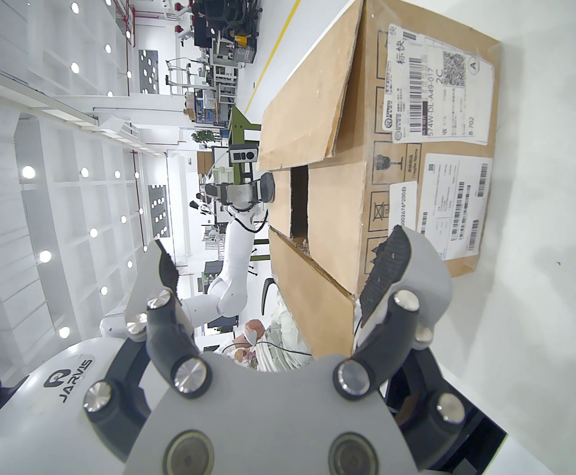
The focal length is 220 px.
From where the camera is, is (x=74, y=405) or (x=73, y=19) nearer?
(x=74, y=405)

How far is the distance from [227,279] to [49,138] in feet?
18.860

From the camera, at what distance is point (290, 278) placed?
1.130 feet

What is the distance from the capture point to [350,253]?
0.621 feet

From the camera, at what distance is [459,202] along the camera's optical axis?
0.206 metres

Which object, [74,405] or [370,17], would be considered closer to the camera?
[370,17]

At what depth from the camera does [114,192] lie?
5746 millimetres

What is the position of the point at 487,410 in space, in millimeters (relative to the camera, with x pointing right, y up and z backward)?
(237, -206, -208)

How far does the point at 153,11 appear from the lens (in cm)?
491.9

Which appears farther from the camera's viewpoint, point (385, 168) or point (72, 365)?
point (72, 365)

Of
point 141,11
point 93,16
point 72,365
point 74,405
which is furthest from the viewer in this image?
point 141,11

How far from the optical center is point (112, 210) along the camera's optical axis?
223.30 inches

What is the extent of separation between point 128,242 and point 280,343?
699.0 centimetres

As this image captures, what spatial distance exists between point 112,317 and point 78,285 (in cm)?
576.4

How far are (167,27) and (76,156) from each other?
3942 mm

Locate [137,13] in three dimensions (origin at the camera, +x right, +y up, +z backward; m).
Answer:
(-3.569, 5.467, -4.917)

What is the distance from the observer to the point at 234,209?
0.541 m

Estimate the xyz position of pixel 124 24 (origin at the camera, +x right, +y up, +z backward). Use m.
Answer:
(-3.917, 5.187, -4.936)

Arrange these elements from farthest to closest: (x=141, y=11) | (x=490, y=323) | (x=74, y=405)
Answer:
1. (x=141, y=11)
2. (x=74, y=405)
3. (x=490, y=323)

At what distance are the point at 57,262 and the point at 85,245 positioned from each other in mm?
738

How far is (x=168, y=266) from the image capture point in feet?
0.315

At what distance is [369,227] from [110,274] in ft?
23.095

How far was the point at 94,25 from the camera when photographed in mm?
4088
